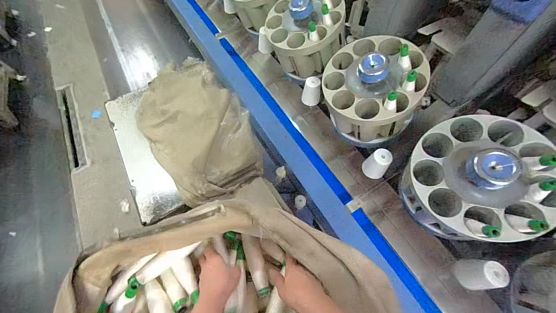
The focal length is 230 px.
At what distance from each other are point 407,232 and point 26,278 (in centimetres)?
177.6

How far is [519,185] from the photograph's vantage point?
1.354 feet

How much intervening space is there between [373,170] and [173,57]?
67.38 inches

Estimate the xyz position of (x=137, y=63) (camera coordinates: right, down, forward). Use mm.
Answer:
(-1032, -682, 1712)

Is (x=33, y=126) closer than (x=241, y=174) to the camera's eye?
No

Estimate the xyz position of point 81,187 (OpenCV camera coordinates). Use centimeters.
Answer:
(-109.0, 17.3, 129.6)

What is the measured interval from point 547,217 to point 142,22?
2465 mm

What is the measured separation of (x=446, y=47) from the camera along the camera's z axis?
62.6cm

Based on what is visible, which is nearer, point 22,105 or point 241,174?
point 241,174

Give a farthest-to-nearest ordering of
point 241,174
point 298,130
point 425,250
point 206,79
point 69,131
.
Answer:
point 69,131 → point 298,130 → point 425,250 → point 206,79 → point 241,174

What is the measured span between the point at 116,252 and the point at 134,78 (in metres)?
1.589

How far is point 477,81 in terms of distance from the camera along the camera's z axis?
23.34 inches

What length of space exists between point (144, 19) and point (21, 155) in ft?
4.266

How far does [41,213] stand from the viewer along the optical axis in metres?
1.212

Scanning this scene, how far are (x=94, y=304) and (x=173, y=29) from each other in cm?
204.4

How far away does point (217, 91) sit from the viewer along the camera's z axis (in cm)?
79.7

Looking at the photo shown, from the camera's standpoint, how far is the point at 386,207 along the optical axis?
1.060 meters

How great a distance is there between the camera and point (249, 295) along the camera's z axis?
20.36 inches

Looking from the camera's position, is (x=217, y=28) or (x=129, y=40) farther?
(x=129, y=40)

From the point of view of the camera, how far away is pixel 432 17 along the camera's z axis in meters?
0.632

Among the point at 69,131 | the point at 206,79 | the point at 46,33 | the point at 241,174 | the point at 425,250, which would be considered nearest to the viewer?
the point at 241,174

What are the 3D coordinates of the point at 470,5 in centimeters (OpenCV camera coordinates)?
(45.2, -35.4, 55.0)

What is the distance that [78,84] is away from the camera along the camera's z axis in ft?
5.166
